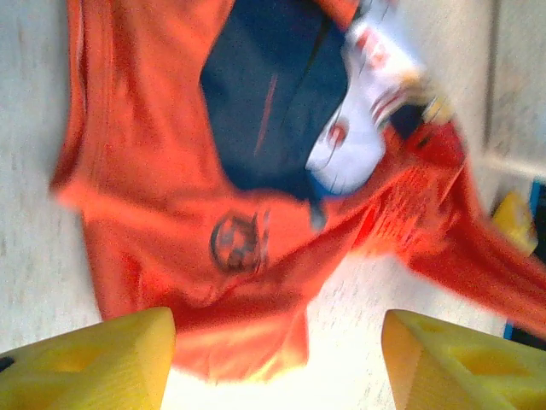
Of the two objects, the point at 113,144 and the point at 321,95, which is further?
the point at 321,95

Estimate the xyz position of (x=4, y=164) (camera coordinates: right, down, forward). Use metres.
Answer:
(-0.136, -0.020, 0.167)

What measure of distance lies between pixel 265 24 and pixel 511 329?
725 millimetres

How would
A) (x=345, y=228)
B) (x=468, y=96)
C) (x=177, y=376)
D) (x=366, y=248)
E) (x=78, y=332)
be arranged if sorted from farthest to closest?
(x=468, y=96) → (x=366, y=248) → (x=345, y=228) → (x=177, y=376) → (x=78, y=332)

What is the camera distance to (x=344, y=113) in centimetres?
27.5

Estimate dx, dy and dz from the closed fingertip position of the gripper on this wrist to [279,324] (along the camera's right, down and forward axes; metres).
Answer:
(0.003, 0.053, 0.150)

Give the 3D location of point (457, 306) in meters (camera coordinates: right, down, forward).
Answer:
(0.276, 0.152, 0.491)

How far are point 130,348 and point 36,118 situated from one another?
6.26 inches

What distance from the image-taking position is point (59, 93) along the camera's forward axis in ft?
0.58

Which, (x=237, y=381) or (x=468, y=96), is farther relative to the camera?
(x=468, y=96)

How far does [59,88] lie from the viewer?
17.6 cm

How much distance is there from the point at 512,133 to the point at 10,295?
53.8 centimetres

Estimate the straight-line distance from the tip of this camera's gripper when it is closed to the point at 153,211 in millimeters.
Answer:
130

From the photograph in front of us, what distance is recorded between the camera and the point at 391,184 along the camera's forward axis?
0.30 meters

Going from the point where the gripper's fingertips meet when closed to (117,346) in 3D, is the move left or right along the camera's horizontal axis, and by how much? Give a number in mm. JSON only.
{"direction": "left", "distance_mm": 34}

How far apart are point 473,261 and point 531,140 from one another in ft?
0.61

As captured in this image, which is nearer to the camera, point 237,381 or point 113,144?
point 113,144

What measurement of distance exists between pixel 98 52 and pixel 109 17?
20 mm

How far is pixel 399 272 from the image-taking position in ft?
1.27

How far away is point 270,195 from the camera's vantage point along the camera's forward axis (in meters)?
0.25

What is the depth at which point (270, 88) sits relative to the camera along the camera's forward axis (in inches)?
9.37

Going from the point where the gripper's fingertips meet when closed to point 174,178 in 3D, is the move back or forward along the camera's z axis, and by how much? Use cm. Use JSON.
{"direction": "forward", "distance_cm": 11.0}

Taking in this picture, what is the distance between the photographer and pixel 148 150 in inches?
7.65

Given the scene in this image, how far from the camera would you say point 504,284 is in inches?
13.07

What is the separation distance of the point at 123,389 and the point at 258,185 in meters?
0.19

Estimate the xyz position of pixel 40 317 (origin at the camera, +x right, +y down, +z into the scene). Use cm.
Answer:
(-13.1, 6.3, 18.5)

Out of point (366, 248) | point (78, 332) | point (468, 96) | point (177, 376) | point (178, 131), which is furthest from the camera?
point (468, 96)
